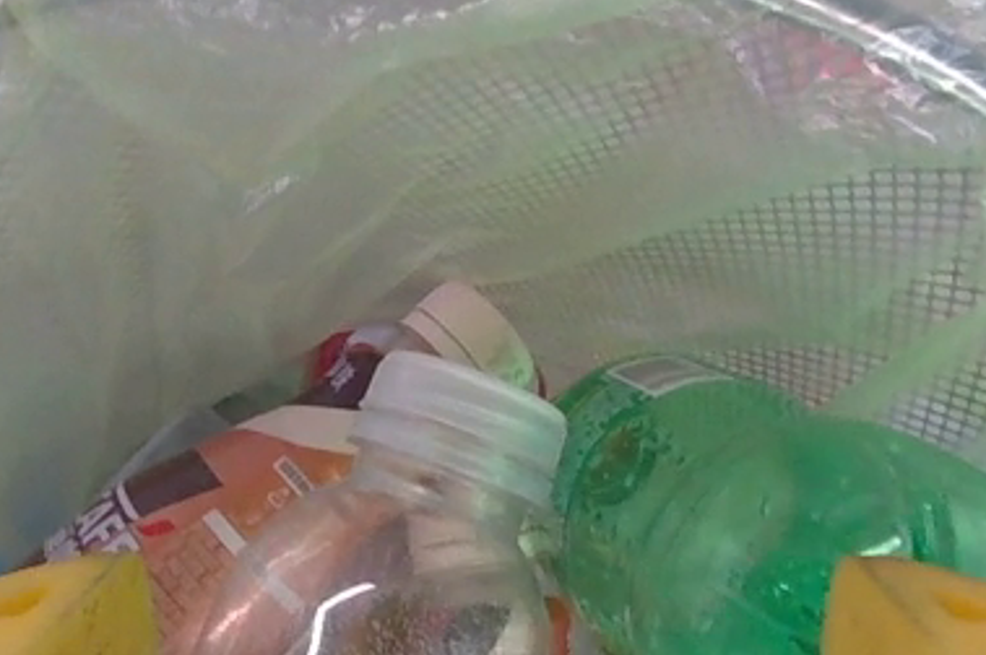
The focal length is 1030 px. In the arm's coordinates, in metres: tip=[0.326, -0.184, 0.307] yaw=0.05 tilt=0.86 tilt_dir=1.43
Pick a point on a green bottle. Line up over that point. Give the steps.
Green bottle: pixel (789, 573)
Going straight down, the gripper lands at: (374, 555)
Offset right in the picture ~ 0.050 m
Offset up in the picture ~ -0.002 m
Picture right, in the arm's axes = (cos(yaw), sin(yaw)) = (cos(0.05), sin(0.05)) = (0.999, 0.050)
Picture up, in the arm's axes = (-sin(yaw), cos(yaw)) = (-0.050, 0.999)
Move = offset right * picture right + offset up * picture up = 0.050 * (0.999, 0.050) + (-0.002) * (-0.050, 0.999) = (0.050, 0.001) m
New position = tip + move = (0.326, -0.184) + (0.050, 0.001) = (0.376, -0.183) m
Distance to move = sqrt(0.050**2 + 0.001**2) = 0.050 m
Lined up before moving (within 0.02 m)? 0.050 >= 0.02, so no
